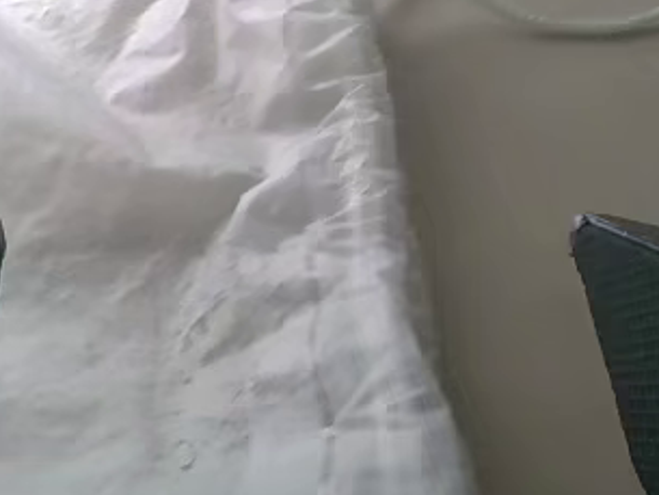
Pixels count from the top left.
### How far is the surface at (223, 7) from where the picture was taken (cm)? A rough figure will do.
19

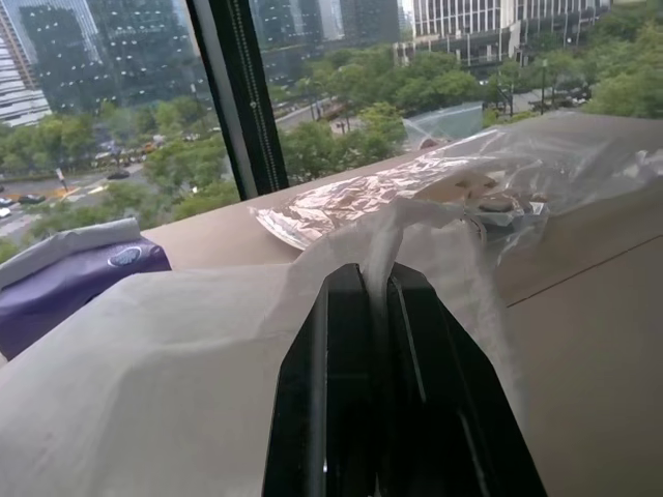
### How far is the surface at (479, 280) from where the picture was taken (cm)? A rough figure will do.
12

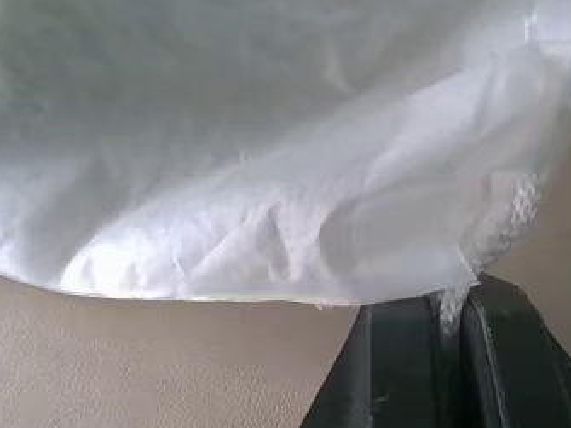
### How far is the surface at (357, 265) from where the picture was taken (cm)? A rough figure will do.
8

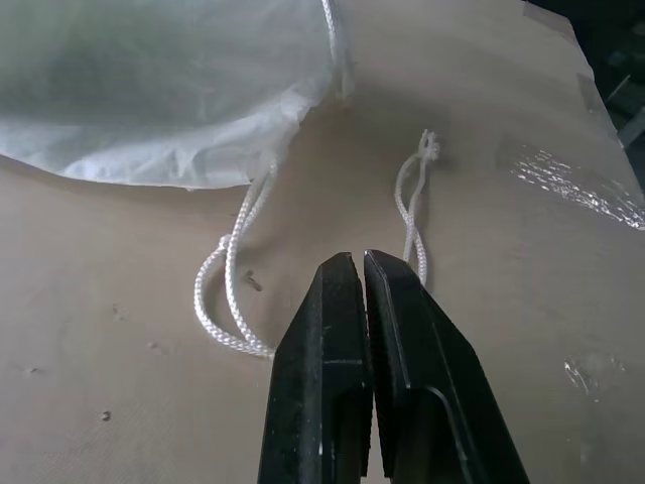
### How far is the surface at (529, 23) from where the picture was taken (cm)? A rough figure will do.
43

